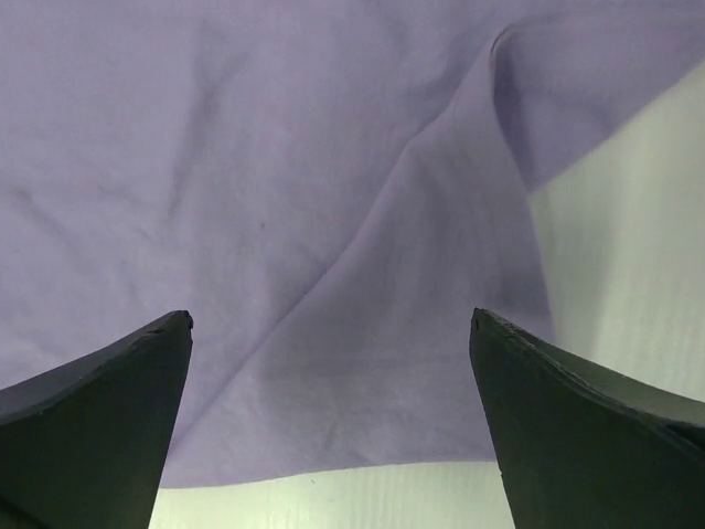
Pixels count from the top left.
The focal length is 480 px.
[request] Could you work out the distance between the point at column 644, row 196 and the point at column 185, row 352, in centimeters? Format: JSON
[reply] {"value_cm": 15.0}
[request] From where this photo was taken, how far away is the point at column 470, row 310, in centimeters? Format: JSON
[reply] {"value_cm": 16.7}
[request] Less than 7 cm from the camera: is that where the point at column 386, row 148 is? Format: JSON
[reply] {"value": false}
